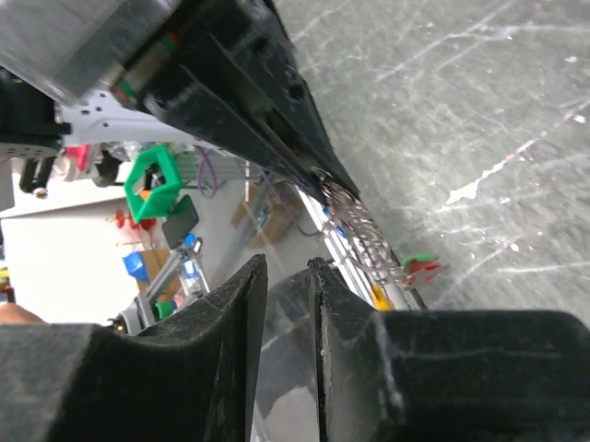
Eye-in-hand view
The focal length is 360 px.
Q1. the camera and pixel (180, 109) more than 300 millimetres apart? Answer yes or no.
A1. No

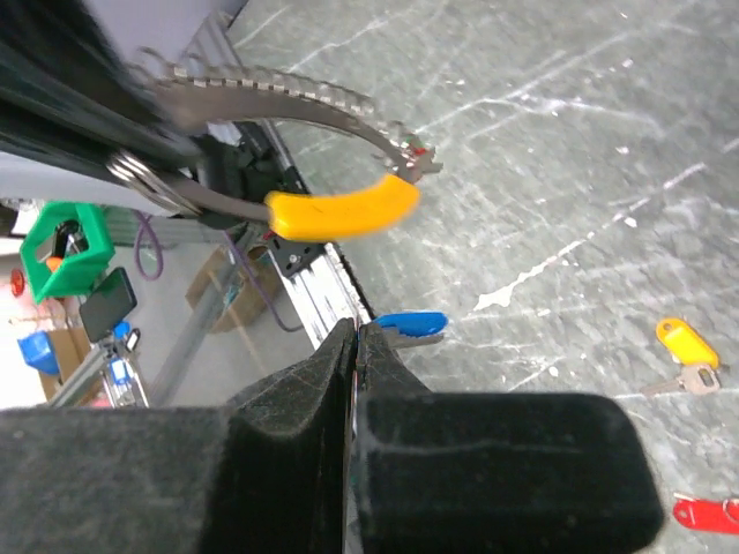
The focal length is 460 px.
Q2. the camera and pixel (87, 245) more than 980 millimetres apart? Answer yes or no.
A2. No

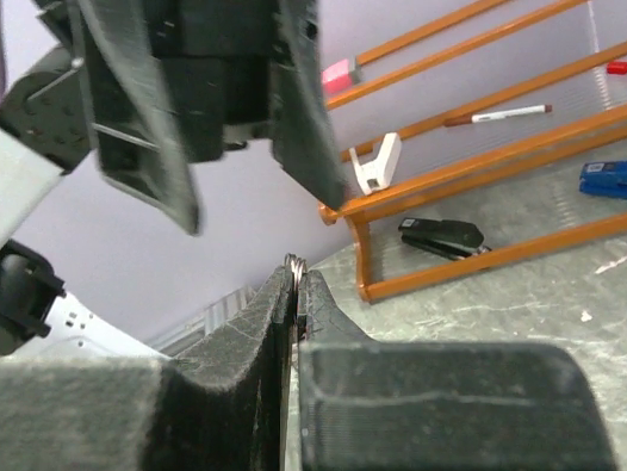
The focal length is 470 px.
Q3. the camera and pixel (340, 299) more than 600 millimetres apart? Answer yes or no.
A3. Yes

